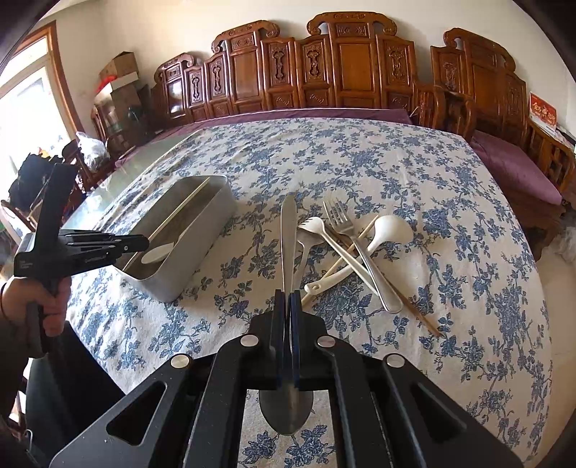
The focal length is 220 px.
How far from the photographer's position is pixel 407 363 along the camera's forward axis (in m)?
0.063

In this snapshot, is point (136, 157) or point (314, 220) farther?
point (136, 157)

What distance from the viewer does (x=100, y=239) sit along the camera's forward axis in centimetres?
20.8

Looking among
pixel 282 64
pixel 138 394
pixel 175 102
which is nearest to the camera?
pixel 138 394

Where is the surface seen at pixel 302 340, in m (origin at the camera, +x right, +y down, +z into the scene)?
(0.006, 0.039, 0.082)

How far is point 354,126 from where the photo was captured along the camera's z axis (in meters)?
0.546

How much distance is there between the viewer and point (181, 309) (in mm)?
243

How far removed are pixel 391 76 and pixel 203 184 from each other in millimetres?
1201

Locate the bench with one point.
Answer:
[516, 165]

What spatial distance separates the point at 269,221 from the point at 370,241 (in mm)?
145

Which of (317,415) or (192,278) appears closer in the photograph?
(317,415)

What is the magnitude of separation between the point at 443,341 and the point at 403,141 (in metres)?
0.473

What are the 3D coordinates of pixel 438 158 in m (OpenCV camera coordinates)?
(0.340, -0.189, 0.385)

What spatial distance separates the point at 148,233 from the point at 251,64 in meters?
1.386

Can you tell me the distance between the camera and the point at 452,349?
0.156 metres

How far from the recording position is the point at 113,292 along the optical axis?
0.904 ft

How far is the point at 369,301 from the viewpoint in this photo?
0.703 feet

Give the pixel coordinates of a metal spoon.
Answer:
(288,229)

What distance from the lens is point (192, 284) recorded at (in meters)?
0.266
